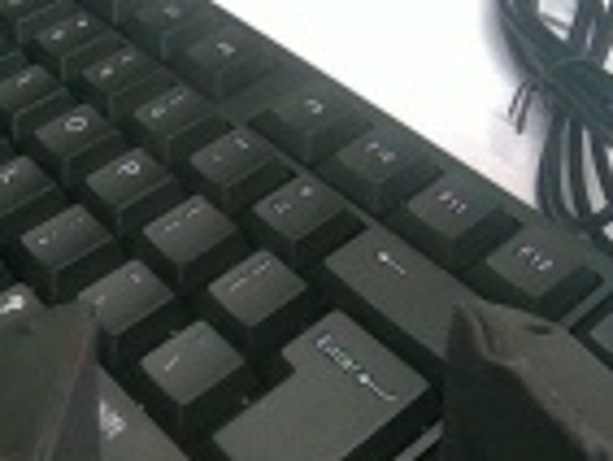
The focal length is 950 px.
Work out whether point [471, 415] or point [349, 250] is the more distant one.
Point [349, 250] lies farther out.
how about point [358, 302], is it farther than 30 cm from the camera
No
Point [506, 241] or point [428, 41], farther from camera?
It's point [428, 41].
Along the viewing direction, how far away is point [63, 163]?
It's 18.7 cm away.
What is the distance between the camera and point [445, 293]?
Maybe 16.8 cm.
